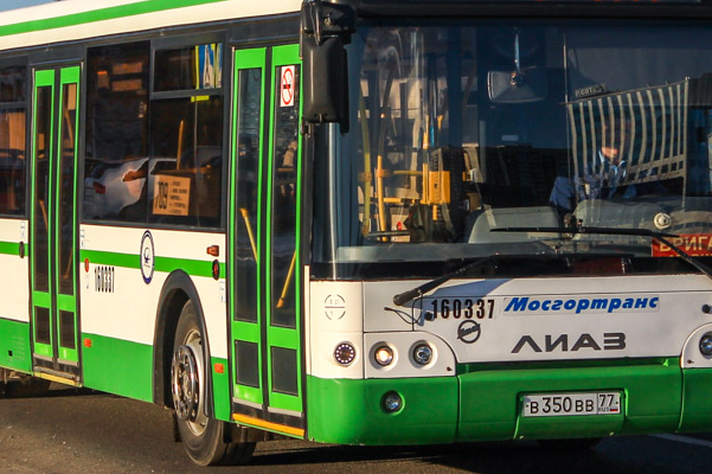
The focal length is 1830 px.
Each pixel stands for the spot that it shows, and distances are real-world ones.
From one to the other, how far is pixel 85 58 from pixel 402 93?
12.3ft

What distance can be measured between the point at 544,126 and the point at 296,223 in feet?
4.25

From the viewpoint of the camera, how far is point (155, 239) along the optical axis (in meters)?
10.7

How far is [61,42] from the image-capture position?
12223 millimetres

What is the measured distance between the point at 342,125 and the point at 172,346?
2.56m

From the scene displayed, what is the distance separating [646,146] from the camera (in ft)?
28.7

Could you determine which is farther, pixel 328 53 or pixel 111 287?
pixel 111 287

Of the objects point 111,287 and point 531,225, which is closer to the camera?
point 531,225

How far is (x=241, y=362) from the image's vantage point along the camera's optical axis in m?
9.60

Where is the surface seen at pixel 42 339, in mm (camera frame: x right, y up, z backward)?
(-2126, -693, -12382)

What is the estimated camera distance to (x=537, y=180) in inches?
340

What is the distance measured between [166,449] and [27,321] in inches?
77.7

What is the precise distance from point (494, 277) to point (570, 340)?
1.66ft

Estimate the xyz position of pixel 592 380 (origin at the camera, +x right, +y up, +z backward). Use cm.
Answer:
(114, -69, -880)

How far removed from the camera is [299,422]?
355 inches

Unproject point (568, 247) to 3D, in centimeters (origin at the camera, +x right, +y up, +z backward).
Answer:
(101, -5, -871)

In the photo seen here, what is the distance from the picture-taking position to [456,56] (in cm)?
865

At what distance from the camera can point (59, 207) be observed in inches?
475

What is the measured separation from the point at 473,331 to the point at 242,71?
211 centimetres

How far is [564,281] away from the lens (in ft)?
28.6
